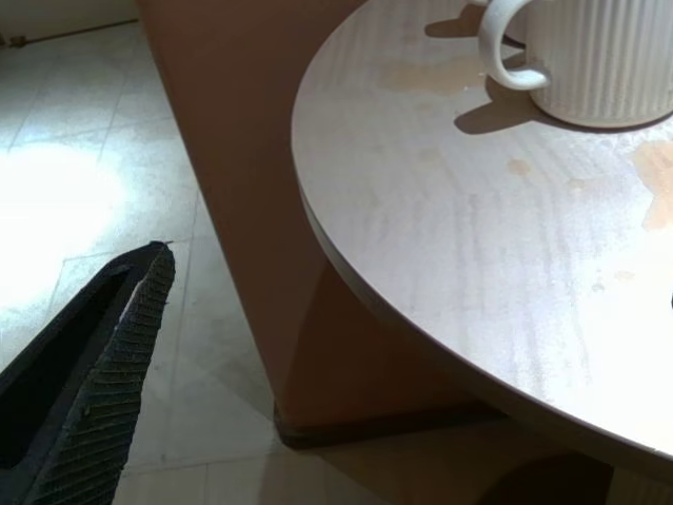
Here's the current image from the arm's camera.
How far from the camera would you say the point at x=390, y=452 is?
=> Maybe 102.9 centimeters.
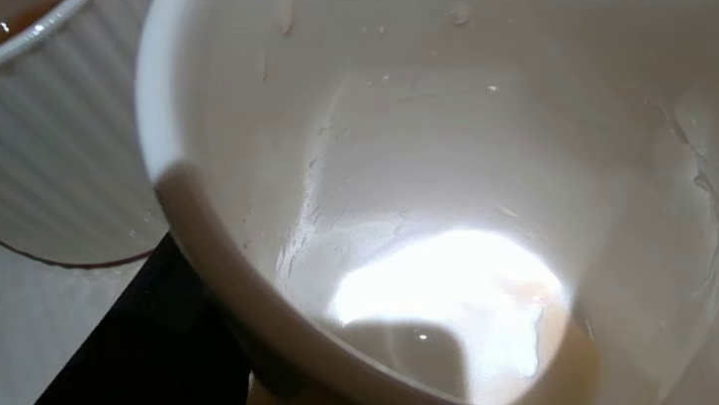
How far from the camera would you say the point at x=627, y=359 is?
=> Maybe 14.2 centimeters.
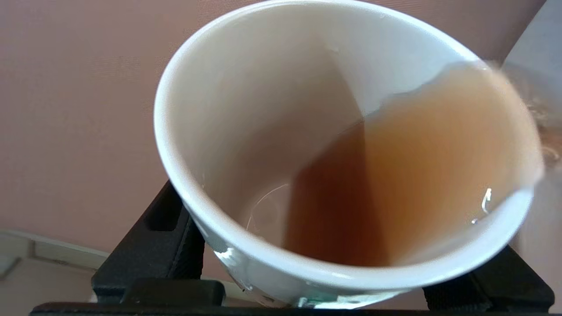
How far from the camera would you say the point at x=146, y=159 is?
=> Maybe 29.2 centimeters.
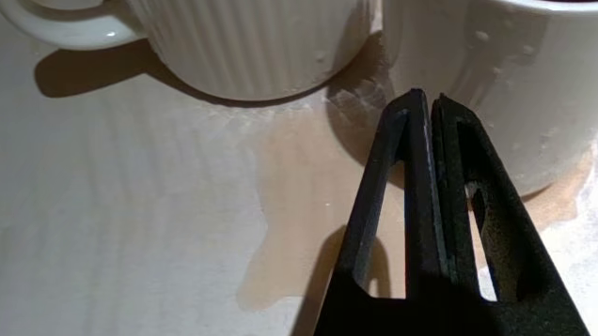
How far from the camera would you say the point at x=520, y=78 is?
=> Maybe 14.5 centimeters.
